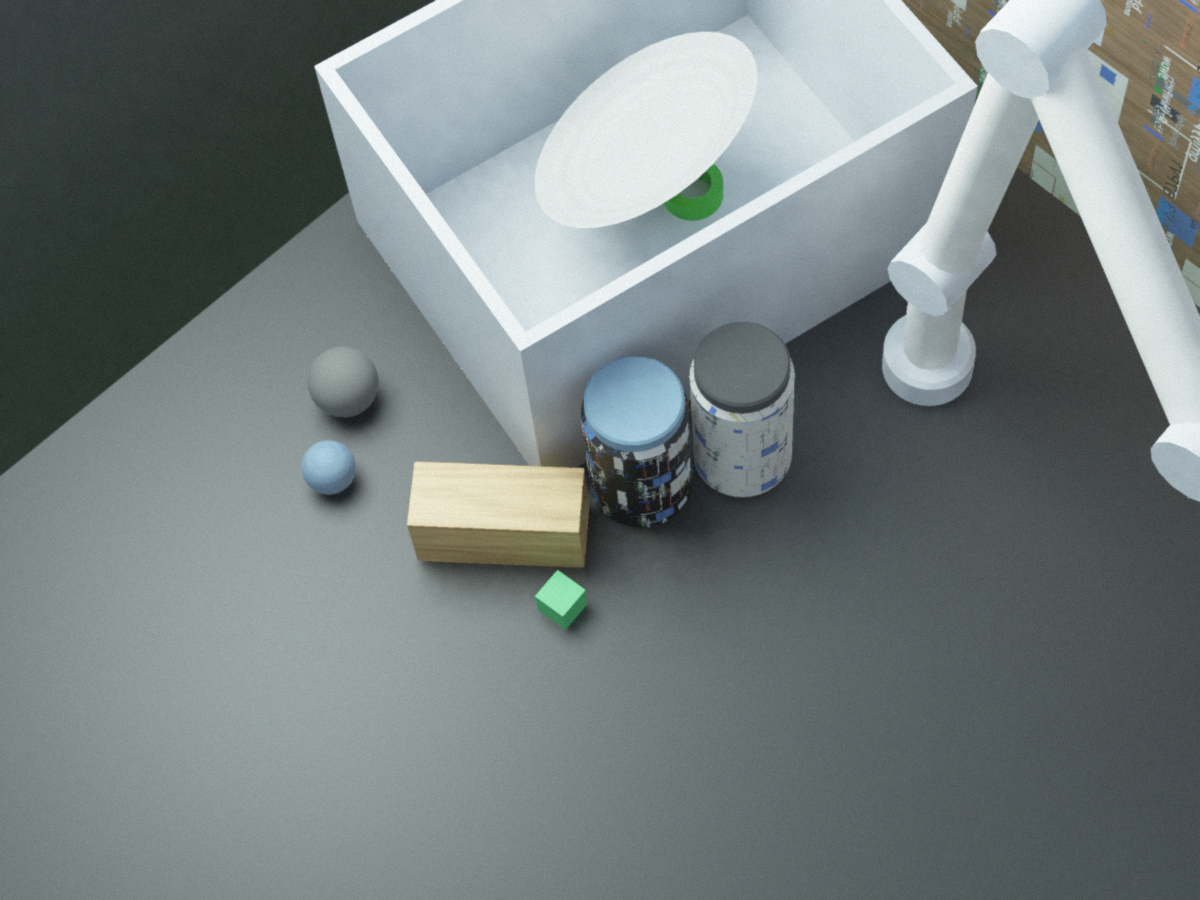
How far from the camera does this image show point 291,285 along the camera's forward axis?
6.465 ft

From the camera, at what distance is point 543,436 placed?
5.915 feet

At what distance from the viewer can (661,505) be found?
1.818 metres

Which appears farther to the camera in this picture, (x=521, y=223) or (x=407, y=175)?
(x=521, y=223)

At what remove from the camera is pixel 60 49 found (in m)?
2.044

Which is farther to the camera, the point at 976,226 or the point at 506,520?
the point at 506,520

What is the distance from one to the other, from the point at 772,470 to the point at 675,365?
0.364 ft

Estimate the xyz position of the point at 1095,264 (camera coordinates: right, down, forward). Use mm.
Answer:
(406, -152, 1936)

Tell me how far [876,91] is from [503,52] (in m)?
0.302

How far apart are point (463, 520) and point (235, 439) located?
232 millimetres

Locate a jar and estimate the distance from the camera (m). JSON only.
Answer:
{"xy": [637, 441], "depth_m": 1.725}

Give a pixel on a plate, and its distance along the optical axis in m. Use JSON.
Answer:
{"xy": [645, 129], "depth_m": 1.873}

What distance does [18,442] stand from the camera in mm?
2394

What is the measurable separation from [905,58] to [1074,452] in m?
0.336

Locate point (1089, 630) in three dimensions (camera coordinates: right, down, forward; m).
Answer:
(0.371, 0.137, 1.791)

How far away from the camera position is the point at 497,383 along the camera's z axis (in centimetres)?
181.9

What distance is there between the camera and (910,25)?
5.857 feet

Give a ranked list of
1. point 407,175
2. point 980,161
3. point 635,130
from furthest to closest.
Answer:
1. point 635,130
2. point 407,175
3. point 980,161

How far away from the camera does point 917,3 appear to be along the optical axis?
2.145 metres
